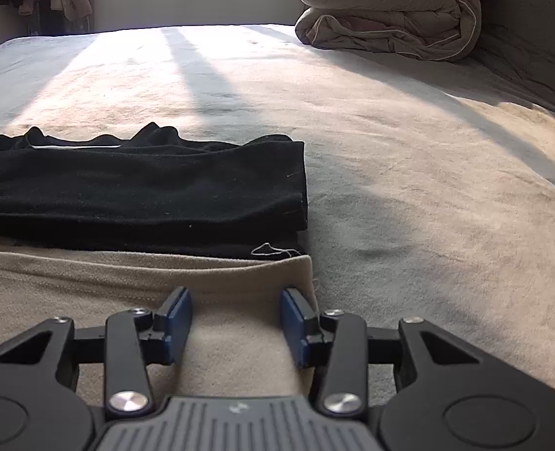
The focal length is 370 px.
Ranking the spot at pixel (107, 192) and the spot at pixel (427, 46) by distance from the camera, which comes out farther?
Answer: the spot at pixel (427, 46)
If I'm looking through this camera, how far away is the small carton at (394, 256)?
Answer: can't see any small carton
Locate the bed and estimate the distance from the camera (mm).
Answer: (406, 158), 319 mm
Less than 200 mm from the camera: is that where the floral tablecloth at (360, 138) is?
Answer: no floral tablecloth in view
